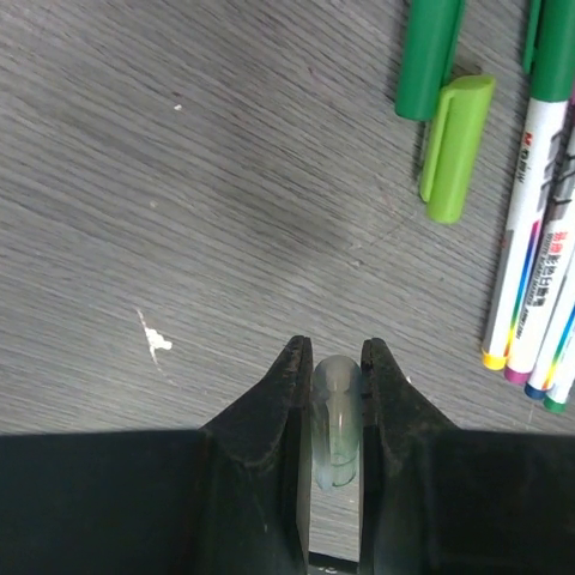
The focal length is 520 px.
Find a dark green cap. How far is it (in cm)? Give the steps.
Position in the image: (434, 23)
Endpoints: (402, 54), (452, 62)
Apparent size = √((452 − 402)² + (62 − 54)²) = 51 px
Actual size ≈ 1.3 cm
Distance = focal length × actual size ÷ apparent size = 520 × 1.3 ÷ 51 = 13.3 cm
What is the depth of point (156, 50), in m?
0.131
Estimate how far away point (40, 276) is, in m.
0.163
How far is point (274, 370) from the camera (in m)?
0.117
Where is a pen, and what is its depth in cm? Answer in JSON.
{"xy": [557, 24], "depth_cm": 12.8}
